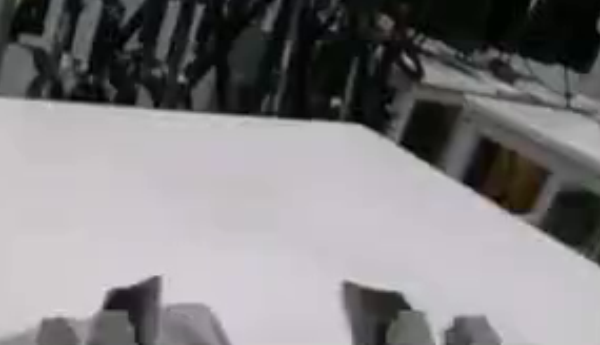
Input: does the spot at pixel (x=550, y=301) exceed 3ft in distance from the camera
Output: No
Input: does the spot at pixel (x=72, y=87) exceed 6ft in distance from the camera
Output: No
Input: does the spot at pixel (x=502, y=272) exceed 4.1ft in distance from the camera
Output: No
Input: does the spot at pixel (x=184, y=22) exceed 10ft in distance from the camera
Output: No
